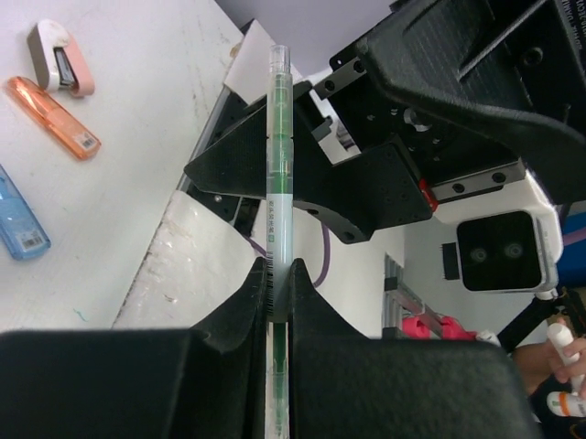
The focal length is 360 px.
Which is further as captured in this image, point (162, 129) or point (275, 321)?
point (162, 129)

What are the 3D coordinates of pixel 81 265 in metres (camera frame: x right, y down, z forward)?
(-0.195, 0.039, 0.316)

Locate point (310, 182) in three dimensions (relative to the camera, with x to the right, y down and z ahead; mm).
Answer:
(6, -21, 189)

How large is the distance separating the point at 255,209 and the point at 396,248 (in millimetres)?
482

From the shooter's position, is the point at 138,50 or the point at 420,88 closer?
the point at 420,88

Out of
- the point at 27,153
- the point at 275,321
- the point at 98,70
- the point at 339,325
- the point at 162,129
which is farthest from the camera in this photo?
the point at 162,129

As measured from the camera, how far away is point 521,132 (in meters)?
0.116

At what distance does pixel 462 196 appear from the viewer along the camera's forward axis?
7.55 inches

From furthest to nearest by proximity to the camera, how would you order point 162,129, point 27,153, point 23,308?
1. point 162,129
2. point 27,153
3. point 23,308

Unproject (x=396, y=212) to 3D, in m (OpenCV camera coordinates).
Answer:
(0.056, -0.005, 0.207)

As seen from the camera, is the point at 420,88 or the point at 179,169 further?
the point at 179,169

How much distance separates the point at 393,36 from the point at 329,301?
1.795 feet

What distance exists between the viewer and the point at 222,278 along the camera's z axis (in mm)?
432

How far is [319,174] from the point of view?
0.639 feet

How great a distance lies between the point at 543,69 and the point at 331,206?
0.358 ft

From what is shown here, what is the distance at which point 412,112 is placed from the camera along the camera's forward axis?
0.177 metres

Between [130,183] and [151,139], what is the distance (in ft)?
0.212

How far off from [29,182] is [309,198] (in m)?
0.263

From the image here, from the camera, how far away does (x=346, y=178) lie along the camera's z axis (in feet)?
0.682

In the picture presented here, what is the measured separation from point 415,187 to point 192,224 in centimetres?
29.5

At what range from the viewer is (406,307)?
0.833 metres

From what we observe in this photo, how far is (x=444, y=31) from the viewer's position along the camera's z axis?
9.5cm

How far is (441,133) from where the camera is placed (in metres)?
0.178
